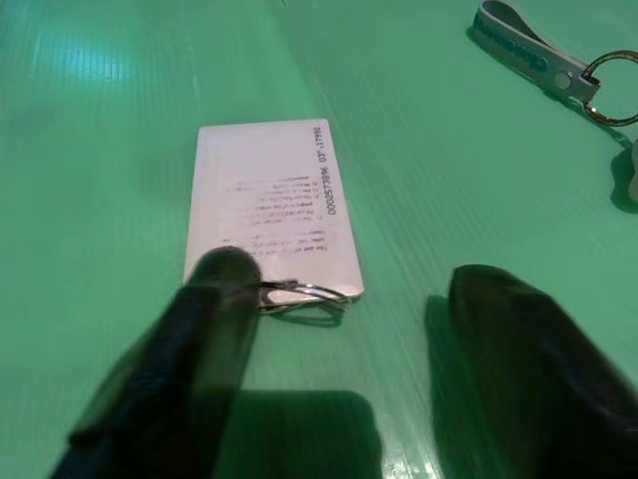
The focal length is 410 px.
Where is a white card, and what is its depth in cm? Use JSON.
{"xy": [269, 205], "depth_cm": 12.9}
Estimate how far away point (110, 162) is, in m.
0.145
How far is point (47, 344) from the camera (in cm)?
10.6
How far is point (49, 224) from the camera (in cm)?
12.9
